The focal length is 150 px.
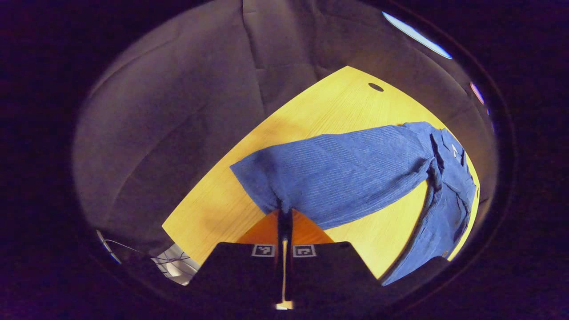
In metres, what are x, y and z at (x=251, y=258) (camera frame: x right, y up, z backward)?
(-0.018, -0.060, -0.061)

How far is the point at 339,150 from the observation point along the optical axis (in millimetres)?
212

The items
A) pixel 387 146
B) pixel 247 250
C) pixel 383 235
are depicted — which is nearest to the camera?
pixel 247 250

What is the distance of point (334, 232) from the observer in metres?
0.155

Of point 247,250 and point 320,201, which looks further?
point 320,201

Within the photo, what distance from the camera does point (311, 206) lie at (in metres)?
0.169

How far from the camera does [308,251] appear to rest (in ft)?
0.226

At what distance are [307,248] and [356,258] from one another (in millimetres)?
31

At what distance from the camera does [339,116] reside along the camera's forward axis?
267mm

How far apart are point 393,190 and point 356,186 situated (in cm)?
6.8

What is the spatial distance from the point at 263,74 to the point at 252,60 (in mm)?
81

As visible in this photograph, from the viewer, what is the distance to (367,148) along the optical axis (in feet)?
0.705

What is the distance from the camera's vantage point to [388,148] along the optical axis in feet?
0.697

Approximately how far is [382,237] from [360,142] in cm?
18.3

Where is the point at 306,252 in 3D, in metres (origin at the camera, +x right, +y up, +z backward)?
(0.013, -0.059, -0.068)

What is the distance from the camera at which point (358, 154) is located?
0.208m

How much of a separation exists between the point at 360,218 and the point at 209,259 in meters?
0.184

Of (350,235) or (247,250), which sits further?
(350,235)

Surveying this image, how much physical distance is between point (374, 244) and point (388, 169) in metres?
0.138

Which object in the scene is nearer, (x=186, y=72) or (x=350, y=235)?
(x=350, y=235)

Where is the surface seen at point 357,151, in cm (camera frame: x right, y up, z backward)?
(12.0, 2.4, -21.1)

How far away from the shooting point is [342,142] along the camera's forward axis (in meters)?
0.219

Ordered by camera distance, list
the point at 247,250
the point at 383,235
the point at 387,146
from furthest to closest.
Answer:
1. the point at 387,146
2. the point at 383,235
3. the point at 247,250
